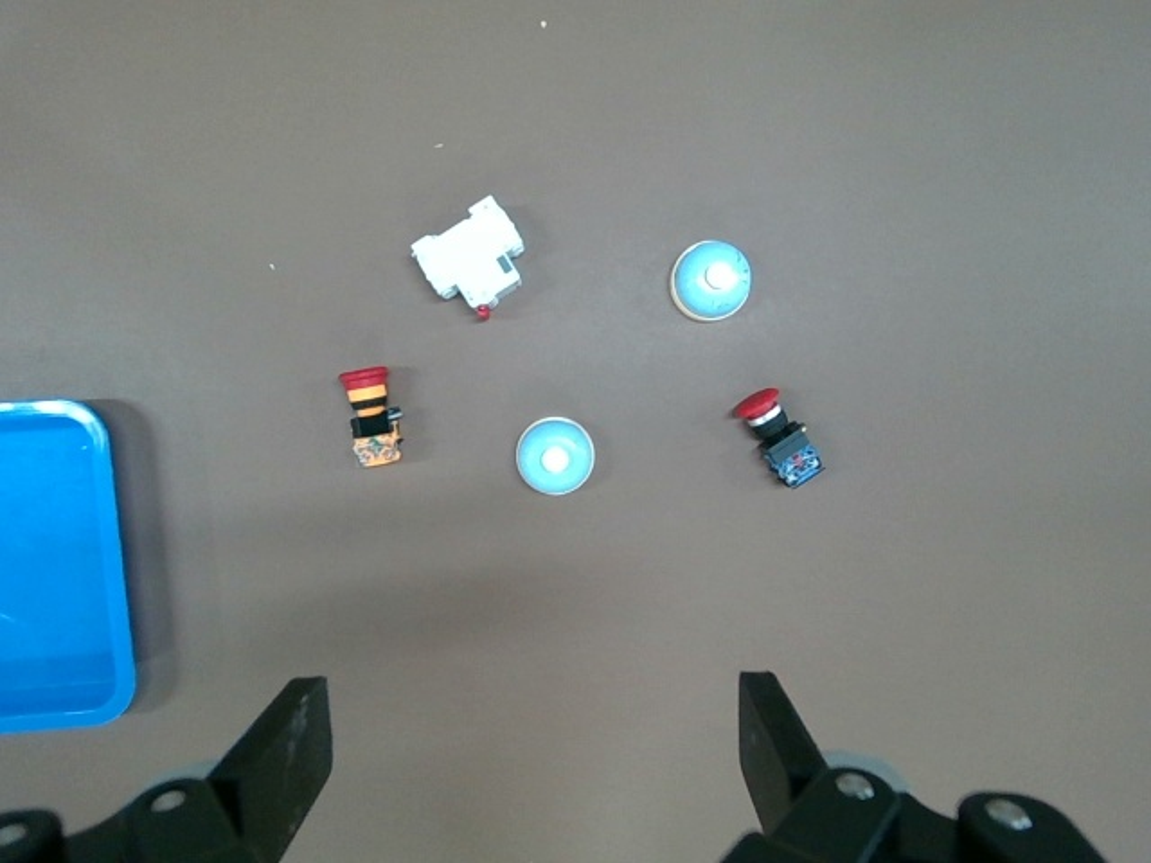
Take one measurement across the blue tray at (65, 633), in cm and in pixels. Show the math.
Real span ≈ 26.1 cm
Edges: (67, 401), (67, 727)
Span in the image = 727 − 401 = 326 px
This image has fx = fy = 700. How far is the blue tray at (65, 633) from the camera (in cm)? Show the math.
Distance from the camera = focal length × real span ÷ span in the image = 700 × 26.1 ÷ 326 = 56.0 cm
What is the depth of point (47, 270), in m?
0.557
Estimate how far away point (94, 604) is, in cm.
57.5
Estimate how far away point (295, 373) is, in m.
0.568
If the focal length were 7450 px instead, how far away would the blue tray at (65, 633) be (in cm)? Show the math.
Distance from the camera = focal length × real span ÷ span in the image = 7450 × 26.1 ÷ 326 = 596.5 cm
